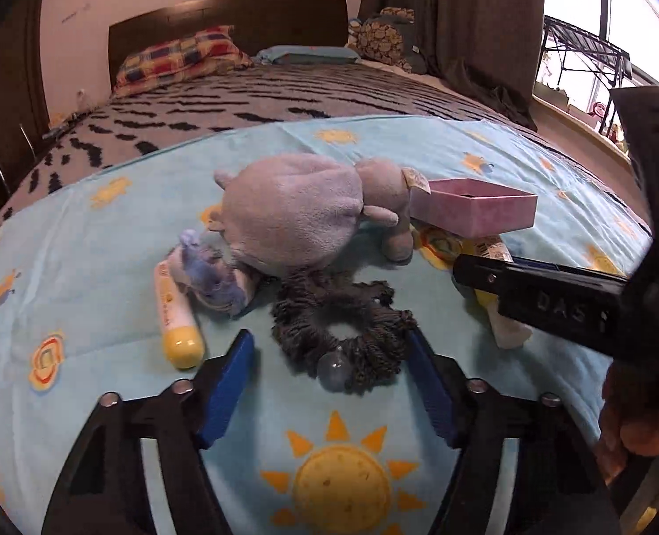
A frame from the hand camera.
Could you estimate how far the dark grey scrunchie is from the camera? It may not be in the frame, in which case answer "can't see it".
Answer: It's 13.7 centimeters away.
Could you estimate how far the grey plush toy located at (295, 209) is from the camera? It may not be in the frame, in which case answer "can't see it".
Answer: Estimated at 12.4 centimeters.
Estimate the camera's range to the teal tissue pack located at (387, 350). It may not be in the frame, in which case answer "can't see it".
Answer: can't see it
